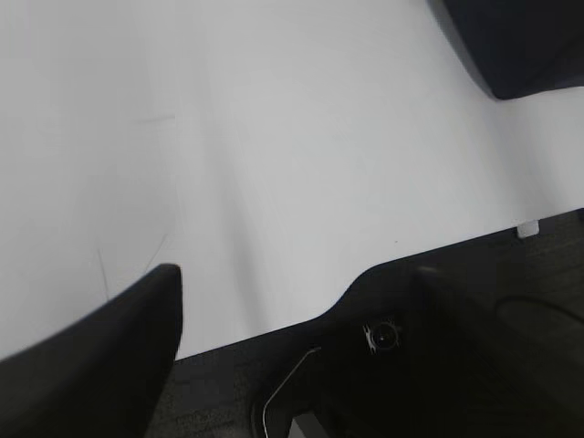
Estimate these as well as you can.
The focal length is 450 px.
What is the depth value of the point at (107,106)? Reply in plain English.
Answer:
Roughly 0.355 meters from the viewpoint.
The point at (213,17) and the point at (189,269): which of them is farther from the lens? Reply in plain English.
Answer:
The point at (213,17) is the more distant one.
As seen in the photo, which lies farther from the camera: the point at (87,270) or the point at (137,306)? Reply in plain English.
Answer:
That would be the point at (87,270).
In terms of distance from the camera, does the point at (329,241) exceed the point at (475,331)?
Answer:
yes
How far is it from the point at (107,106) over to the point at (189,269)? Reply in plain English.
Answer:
About 0.145 meters, straight-line.
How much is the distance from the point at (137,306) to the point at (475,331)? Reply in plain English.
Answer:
Close to 0.068 meters.
